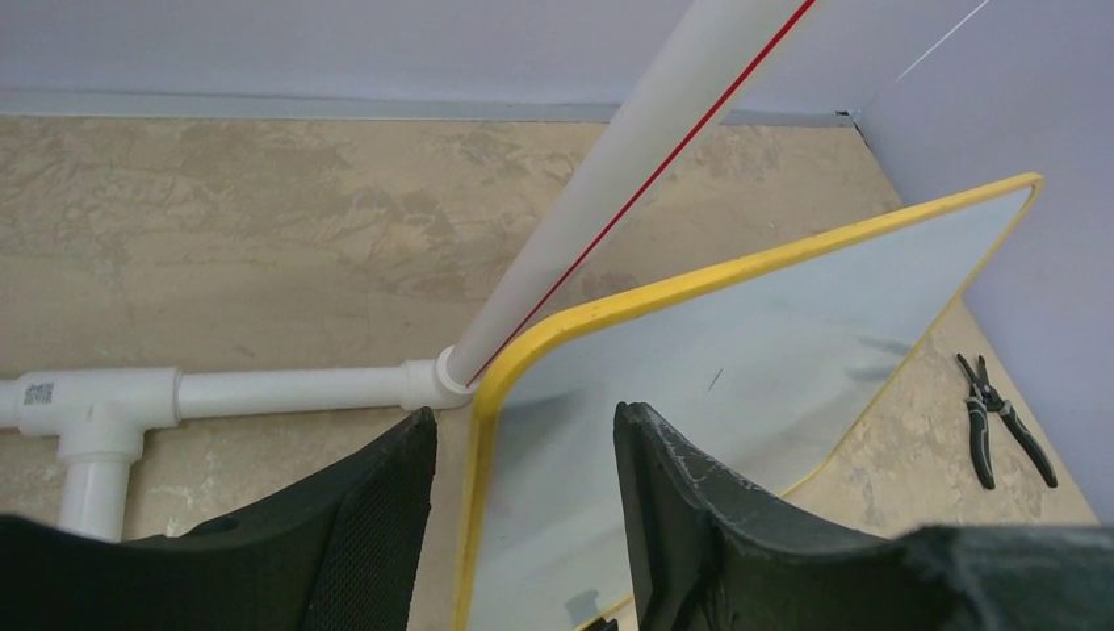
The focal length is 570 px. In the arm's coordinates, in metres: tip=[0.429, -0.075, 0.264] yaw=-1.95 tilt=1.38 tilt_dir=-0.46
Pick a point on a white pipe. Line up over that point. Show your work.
White pipe: pixel (95, 492)
Spot straight below the gripper: (534, 414)
Offset right in the picture ≈ -0.154 m
Offset up in the picture ≈ 0.013 m, after correcting for the viewing angle (in raw pixels, the point is below the landing spot)
Picture right, in the arm's axes = (cos(yaw), sin(yaw)) = (cos(-1.95), sin(-1.95)) = (-0.370, -0.929)
Picture up, in the arm's axes = (-sin(yaw), cos(yaw)) = (0.929, -0.370)
Move = offset right × picture right + offset up × picture up = -0.154 × (-0.370, -0.929) + 0.013 × (0.929, -0.370) = (0.069, 0.138) m
New position = tip + move = (0.429, -0.075) + (0.069, 0.138) = (0.498, 0.063) m
Distance to move = √(0.069² + 0.138²) = 0.154 m
Lined up before the move (within 0.02 m)? 0.154 ≥ 0.02, so no
